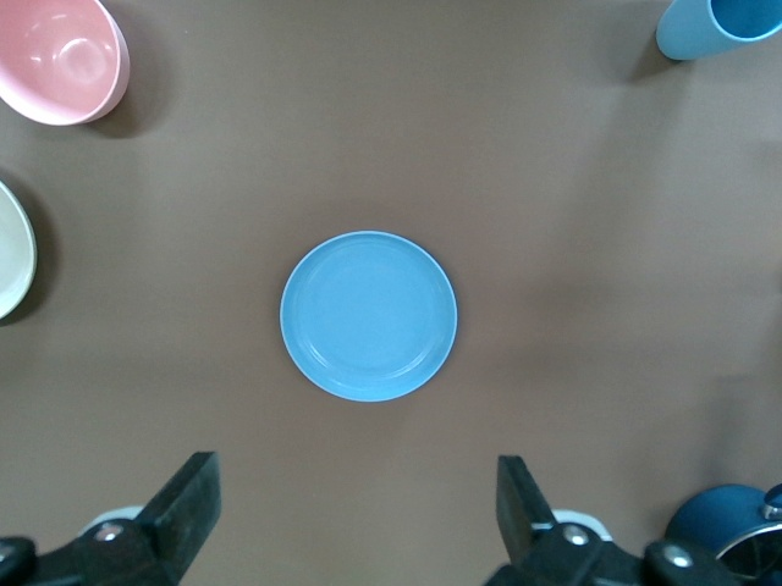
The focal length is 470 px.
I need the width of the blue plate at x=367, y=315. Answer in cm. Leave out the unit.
19.8

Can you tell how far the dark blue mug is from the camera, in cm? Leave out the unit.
53.3

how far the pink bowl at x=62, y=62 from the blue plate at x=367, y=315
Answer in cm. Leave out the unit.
41.8

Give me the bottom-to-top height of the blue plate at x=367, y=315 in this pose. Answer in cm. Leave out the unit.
1.5

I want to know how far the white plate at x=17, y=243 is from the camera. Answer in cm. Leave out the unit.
52.8

